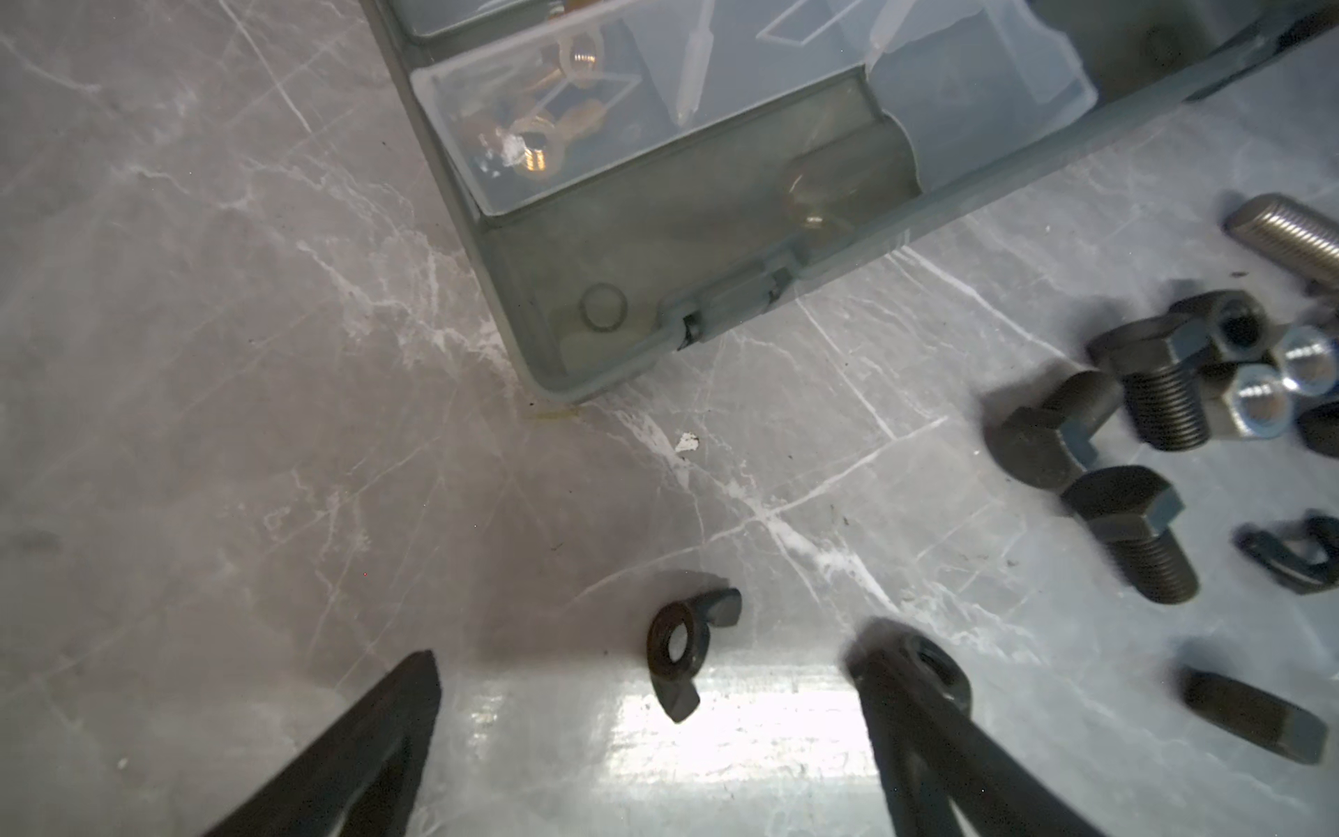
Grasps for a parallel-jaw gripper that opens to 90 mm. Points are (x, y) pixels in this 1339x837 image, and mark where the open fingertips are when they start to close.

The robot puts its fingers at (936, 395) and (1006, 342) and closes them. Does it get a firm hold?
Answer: No

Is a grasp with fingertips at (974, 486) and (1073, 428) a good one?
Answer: Yes

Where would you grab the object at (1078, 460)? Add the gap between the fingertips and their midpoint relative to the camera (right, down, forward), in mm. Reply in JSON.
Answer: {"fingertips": [[953, 473], [1079, 412]], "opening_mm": 51, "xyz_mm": [122, 10, 157]}

